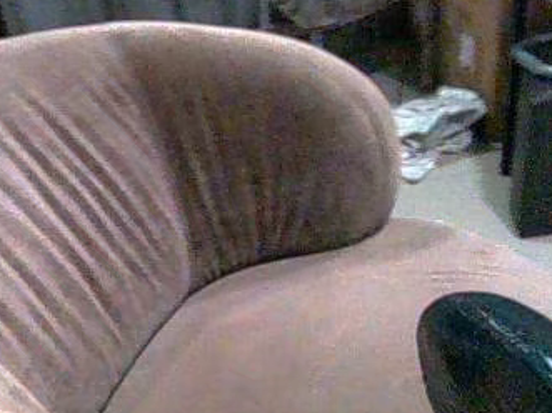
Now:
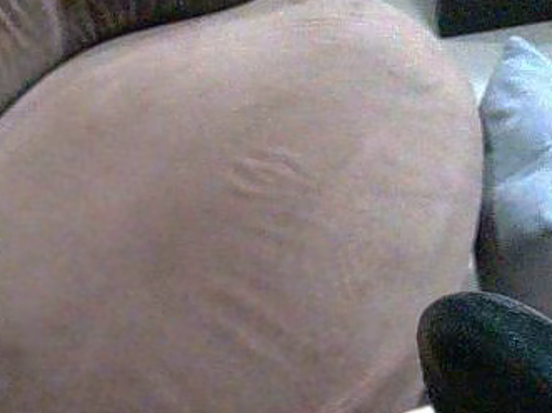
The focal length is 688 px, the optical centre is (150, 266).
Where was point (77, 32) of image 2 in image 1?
[203, 271]
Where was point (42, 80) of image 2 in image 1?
[173, 321]
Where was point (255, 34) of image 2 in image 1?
[390, 286]
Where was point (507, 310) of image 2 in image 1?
on the gripper
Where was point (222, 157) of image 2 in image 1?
out of view
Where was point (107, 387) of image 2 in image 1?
out of view
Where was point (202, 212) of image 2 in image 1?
out of view
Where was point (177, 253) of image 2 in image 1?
out of view
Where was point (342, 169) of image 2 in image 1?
out of view
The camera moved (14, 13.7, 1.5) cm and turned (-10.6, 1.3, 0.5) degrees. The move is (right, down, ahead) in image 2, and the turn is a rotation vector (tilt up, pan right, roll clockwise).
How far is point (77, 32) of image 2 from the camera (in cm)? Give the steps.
In image 1: (203, 271)
Lens distortion: small
With the camera's turn undone = (203, 271) rotated by (10.6, -1.3, -0.5) degrees = (187, 142)
Shift in x = 187 - 77 = 110 px
Pixels from centre = 187 - 150 = 37 px
Depth = (focal length * move right - pixels from centre * move ahead) / shift = (688 * 14 - 37 * 1.5) / 110 = (9632 - 55.5) / 110 = 9576.5 / 110 = 87.1 cm
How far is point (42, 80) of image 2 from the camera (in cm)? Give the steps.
In image 1: (173, 321)
Lens distortion: small
With the camera's turn undone = (173, 321) rotated by (10.6, -1.3, -0.5) degrees = (157, 193)
Shift in x = 157 - 42 = 115 px
Pixels from centre = 157 - 150 = 7 px
Depth = (focal length * move right - pixels from centre * move ahead) / shift = (688 * 14 - 7 * 1.5) / 115 = (9632 - 10.5) / 115 = 9621.5 / 115 = 83.7 cm
